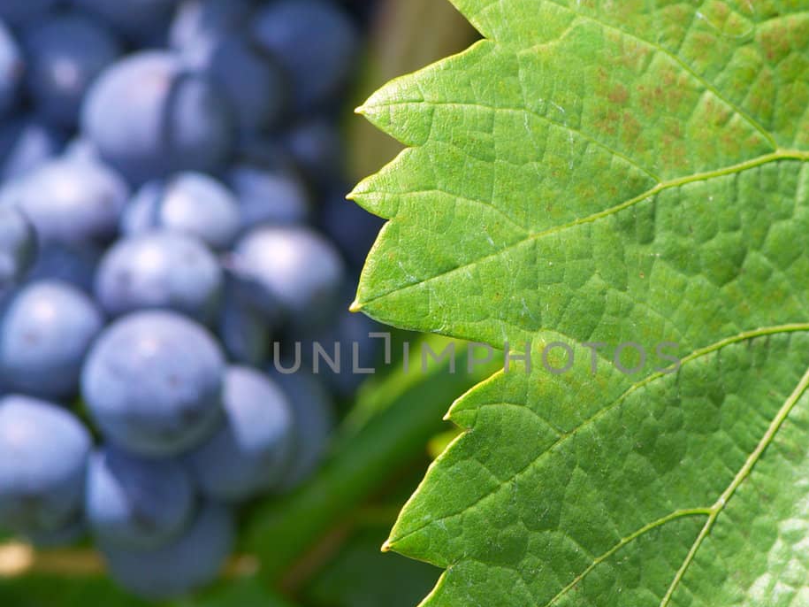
* **camera-to-blue grape at (157, 119) distance (cm):** 19.5
* **the blue grape at (157, 119) grip opening (cm):** 1.5
